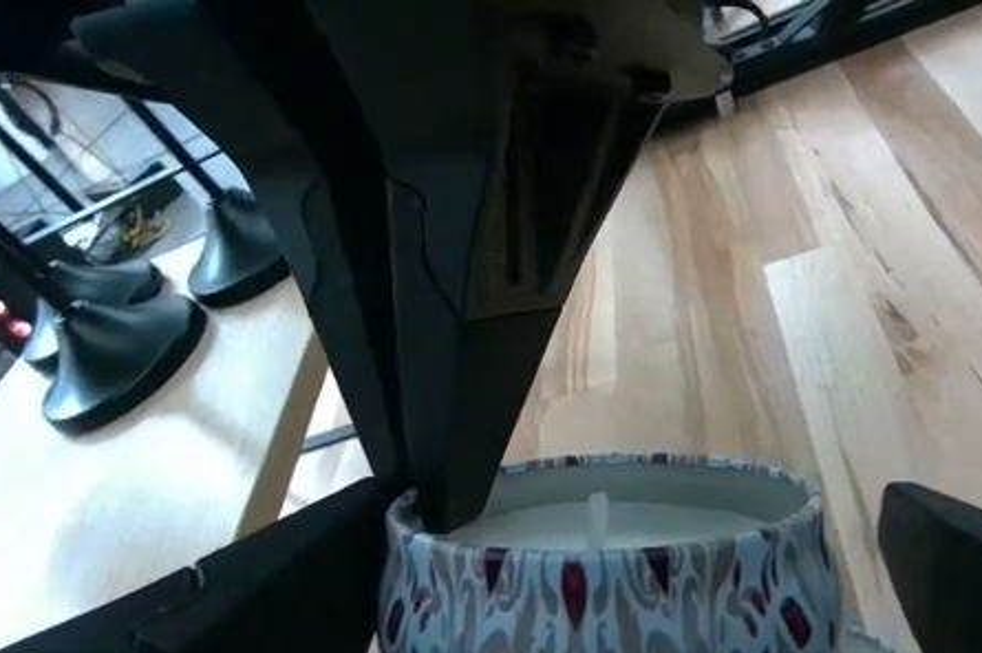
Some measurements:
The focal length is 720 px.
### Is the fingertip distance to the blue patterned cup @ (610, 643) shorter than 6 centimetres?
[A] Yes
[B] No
A

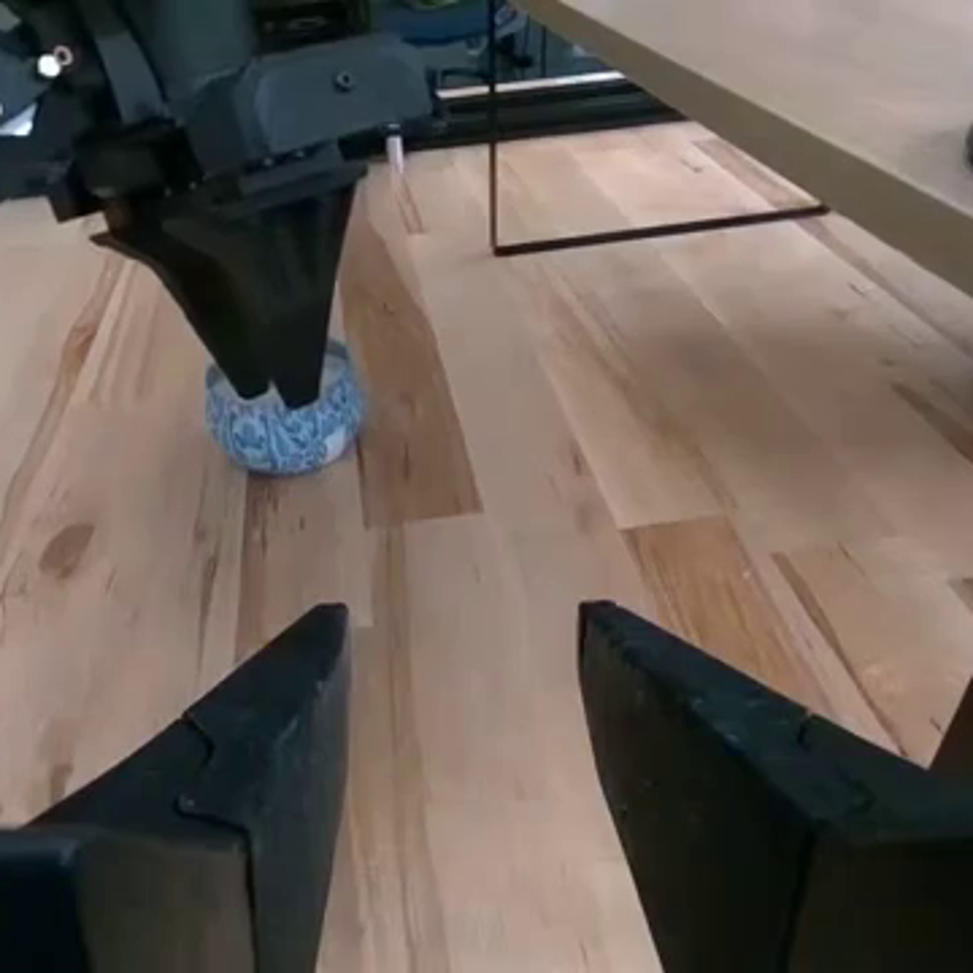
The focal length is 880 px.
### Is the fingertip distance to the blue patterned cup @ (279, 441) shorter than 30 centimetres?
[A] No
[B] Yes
B

